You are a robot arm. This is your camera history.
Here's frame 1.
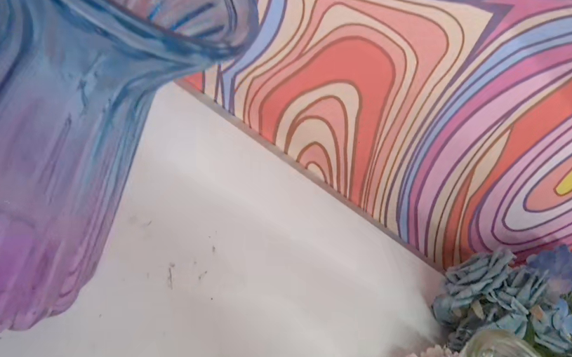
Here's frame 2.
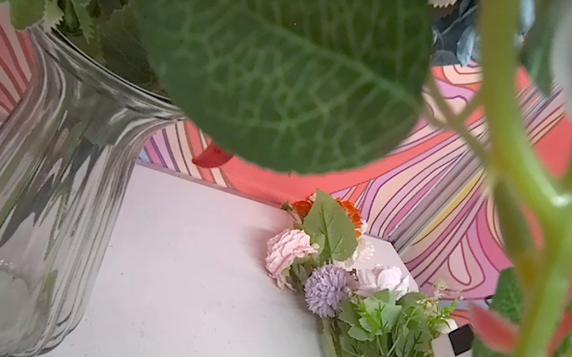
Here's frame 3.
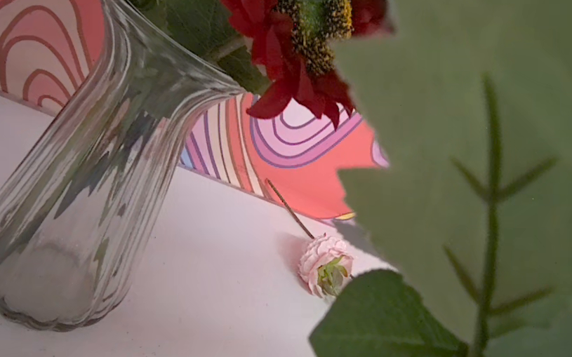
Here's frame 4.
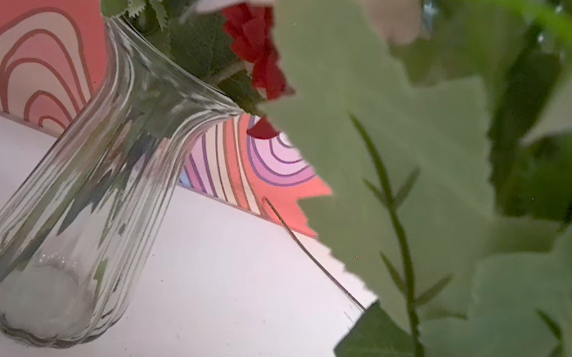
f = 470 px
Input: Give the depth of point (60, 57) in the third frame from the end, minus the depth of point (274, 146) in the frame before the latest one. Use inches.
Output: -18.2 inches.
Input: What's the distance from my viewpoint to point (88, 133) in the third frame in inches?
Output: 11.4 inches.
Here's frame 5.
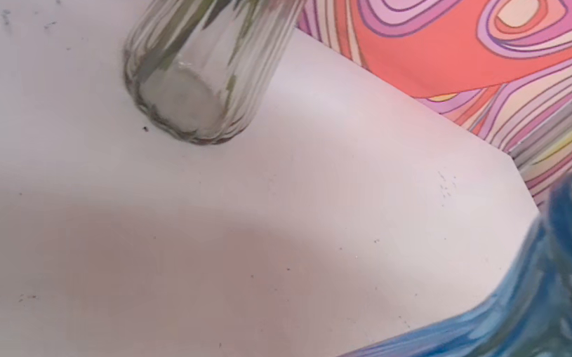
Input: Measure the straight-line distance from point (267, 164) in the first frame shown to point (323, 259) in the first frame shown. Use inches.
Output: 4.6 inches.
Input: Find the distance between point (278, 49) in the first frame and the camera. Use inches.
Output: 20.8 inches.
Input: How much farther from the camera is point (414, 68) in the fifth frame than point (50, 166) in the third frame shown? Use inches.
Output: 17.8 inches.
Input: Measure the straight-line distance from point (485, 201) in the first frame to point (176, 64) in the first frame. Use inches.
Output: 21.5 inches.
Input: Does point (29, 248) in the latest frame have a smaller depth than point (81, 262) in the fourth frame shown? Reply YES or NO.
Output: YES.
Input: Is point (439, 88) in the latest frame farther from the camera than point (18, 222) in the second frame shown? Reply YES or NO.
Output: YES.
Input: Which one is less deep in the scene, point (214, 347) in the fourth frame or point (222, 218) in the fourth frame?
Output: Point (214, 347) in the fourth frame.
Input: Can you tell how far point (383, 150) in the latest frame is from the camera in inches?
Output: 22.5 inches.
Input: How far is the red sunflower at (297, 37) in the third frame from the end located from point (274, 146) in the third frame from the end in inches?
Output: 19.3 inches.
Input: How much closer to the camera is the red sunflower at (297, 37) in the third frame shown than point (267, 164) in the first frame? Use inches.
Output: 13.0 inches.
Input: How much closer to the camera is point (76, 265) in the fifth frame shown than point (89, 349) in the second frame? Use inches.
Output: 3.7 inches.
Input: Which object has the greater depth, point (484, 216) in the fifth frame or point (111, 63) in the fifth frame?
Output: Point (484, 216) in the fifth frame.
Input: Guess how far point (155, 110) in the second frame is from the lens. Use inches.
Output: 9.6 inches.
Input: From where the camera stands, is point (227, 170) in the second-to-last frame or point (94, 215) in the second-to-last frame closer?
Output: Point (94, 215) in the second-to-last frame.
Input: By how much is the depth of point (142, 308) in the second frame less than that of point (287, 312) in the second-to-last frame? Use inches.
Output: 4.8 inches.
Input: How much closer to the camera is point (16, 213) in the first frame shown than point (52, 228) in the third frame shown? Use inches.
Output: 3.5 inches.
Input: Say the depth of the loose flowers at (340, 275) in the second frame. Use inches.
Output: 20.8 inches.
